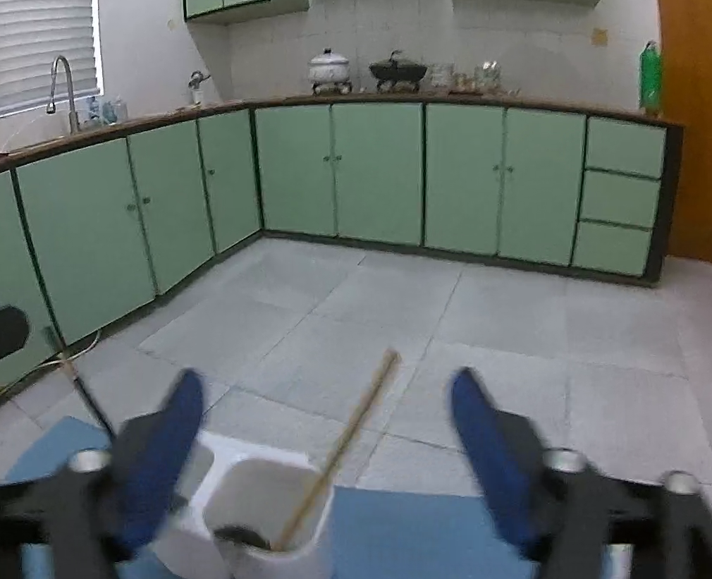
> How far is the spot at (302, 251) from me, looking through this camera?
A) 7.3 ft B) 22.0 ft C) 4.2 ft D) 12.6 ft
A
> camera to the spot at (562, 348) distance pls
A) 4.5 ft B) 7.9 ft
A
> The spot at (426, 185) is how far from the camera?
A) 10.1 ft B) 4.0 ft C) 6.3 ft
C
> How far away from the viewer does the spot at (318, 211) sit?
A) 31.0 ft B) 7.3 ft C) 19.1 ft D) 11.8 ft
B
